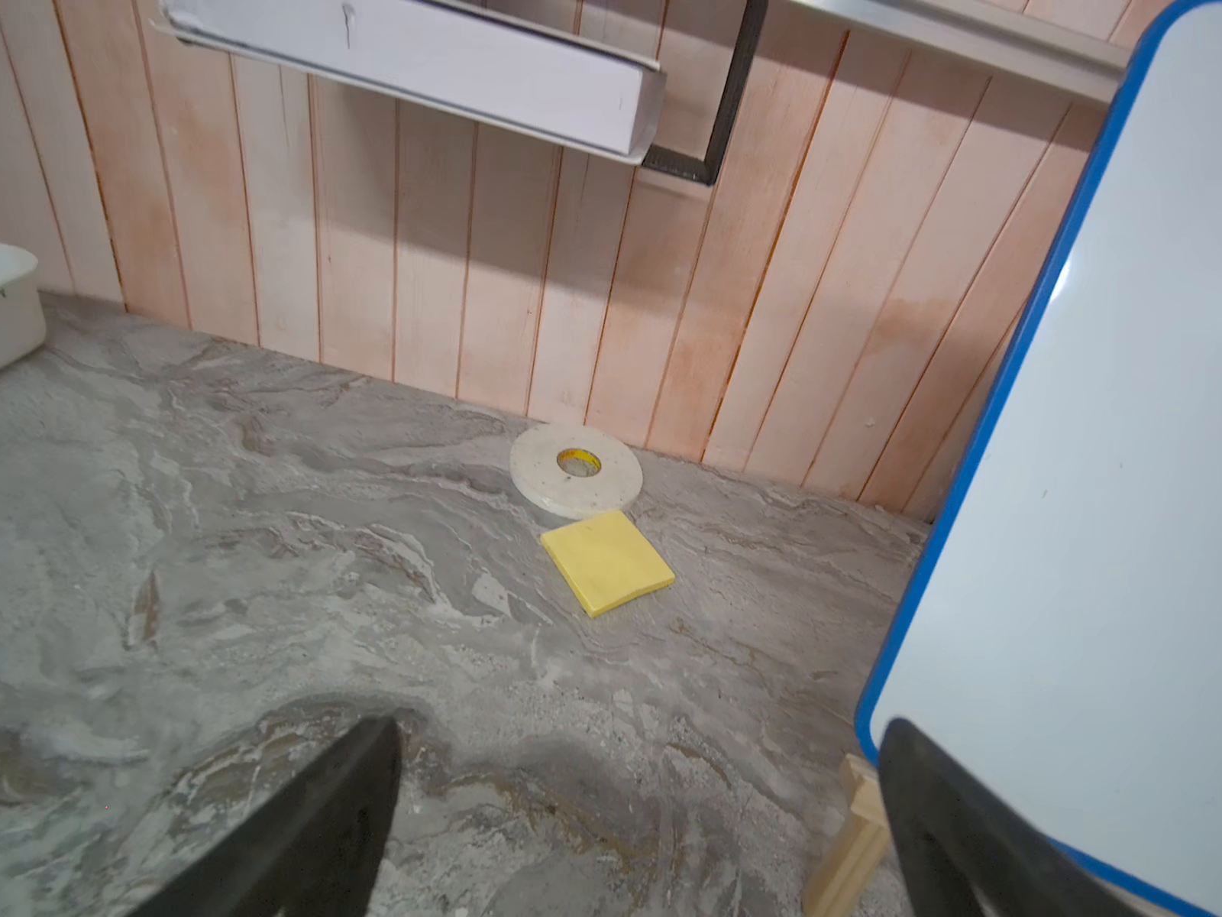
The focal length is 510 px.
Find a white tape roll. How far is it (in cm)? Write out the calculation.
Pixel: (603, 485)
Opposite edges: (510, 464), (641, 480)
Size in pixels = sqrt((641 - 510)**2 + (480 - 464)**2) = 132 px
Actual size ~ 12.2 cm
Distance from the camera = focal length * actual size / size in pixels = 510 * 12.2 / 132 = 47.1 cm
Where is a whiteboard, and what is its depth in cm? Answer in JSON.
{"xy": [1143, 647], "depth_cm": 19.9}
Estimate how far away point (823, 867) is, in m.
0.248
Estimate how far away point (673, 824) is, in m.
0.266
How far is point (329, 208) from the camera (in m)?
0.492
